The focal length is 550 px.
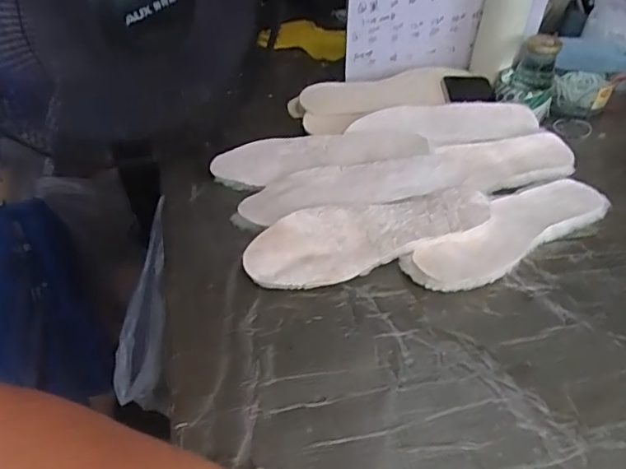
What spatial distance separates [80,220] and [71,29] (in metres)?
0.491

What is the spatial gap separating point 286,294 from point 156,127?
0.376 m

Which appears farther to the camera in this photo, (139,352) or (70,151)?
(70,151)

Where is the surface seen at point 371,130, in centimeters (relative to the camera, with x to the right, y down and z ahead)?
(7.8, -14.1, 74.5)

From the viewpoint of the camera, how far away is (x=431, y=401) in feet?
1.573

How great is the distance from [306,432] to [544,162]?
0.480 m

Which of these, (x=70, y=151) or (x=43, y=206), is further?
(x=43, y=206)

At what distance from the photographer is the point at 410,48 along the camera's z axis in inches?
33.40

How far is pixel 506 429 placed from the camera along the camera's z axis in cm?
46.4

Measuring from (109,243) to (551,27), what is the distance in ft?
2.847

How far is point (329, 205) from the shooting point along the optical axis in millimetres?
635

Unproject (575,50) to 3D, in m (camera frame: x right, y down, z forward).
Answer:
(0.410, -0.288, 0.862)

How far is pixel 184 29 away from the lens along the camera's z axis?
635 mm

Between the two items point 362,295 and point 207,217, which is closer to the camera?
point 362,295

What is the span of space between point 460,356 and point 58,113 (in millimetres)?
629

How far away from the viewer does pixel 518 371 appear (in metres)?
0.506

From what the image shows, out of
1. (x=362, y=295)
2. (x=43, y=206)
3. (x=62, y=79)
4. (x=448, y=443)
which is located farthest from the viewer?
(x=43, y=206)

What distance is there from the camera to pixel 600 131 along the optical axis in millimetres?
824

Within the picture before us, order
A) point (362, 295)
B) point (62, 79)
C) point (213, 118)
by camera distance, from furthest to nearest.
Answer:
point (213, 118), point (62, 79), point (362, 295)

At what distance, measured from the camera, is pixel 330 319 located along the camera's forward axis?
544 mm

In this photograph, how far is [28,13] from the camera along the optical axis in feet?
2.002

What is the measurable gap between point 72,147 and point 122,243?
249 mm

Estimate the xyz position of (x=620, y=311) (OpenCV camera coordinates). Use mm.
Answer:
(315, 79, 565)
